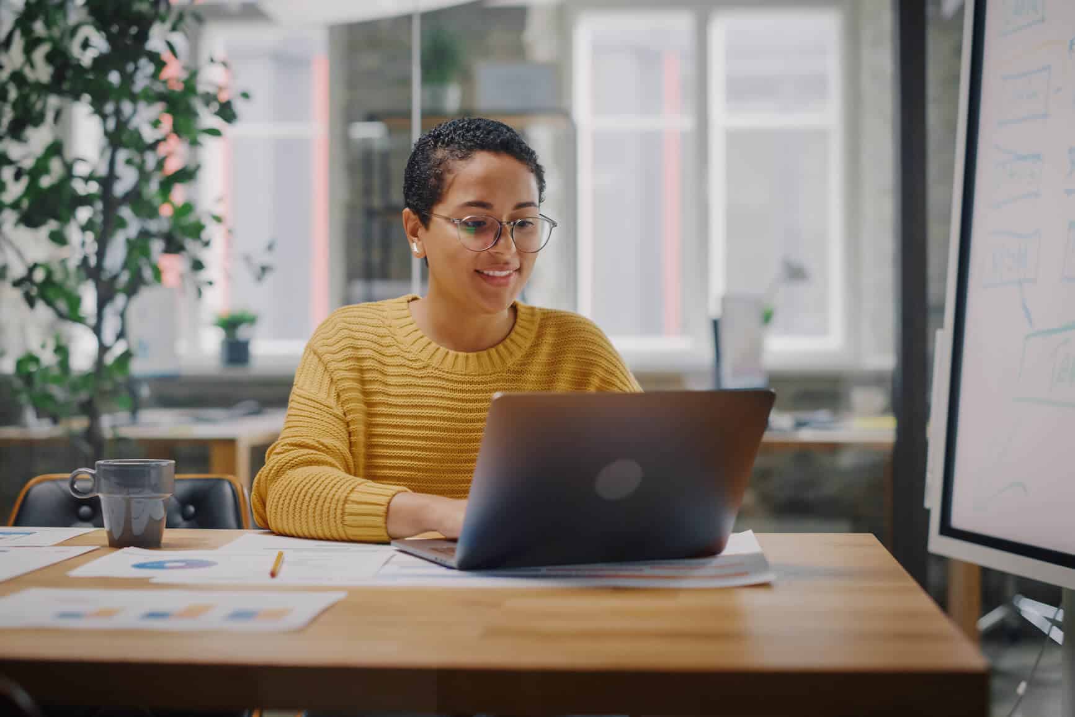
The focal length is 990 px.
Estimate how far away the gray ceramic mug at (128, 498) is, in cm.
114.9
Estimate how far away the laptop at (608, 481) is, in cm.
95.5
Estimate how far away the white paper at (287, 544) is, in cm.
116.8
